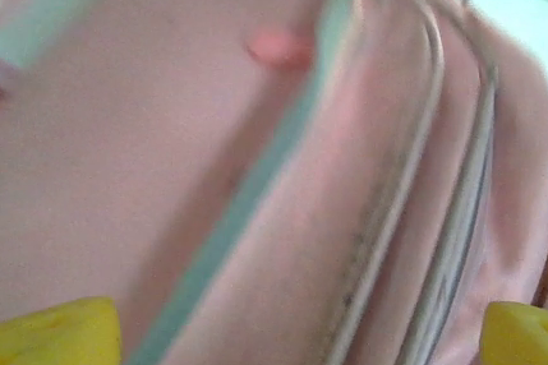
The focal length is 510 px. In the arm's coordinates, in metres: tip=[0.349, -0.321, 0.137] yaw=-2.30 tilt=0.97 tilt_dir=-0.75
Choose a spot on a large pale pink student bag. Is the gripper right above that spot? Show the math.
Large pale pink student bag: pixel (179, 100)
Spot straight below the gripper: (291, 360)
Error right in the picture: about -0.042 m
Error up in the picture: about 0.089 m
Picture right, in the arm's axes = (cos(yaw), sin(yaw)) = (cos(-2.30), sin(-2.30)) = (-0.666, -0.746)
Picture up, in the arm's axes = (-sin(yaw), cos(yaw)) = (0.746, -0.666)
Move = error right * picture right + error up * picture up = -0.042 * (-0.666, -0.746) + 0.089 * (0.746, -0.666) = (0.094, -0.028) m
Target = tip + move = (0.349, -0.321) + (0.094, -0.028) = (0.443, -0.349) m
Distance to move = sqrt(0.094^2 + (-0.028)^2) = 0.098 m
Lined up (within 0.02 m)? 0.098 >= 0.02, so no
